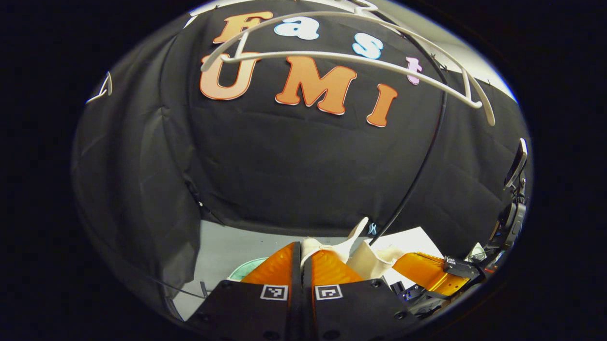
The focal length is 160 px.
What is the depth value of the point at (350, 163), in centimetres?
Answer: Around 74.8 cm.
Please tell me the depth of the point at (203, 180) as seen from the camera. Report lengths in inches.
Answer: Estimated at 28.6 in.
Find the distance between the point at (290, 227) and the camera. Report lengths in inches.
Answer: That's 39.2 in.
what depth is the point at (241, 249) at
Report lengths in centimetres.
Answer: Approximately 83.7 cm.
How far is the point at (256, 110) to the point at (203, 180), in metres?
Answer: Around 0.522 m.
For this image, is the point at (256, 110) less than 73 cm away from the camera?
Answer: yes
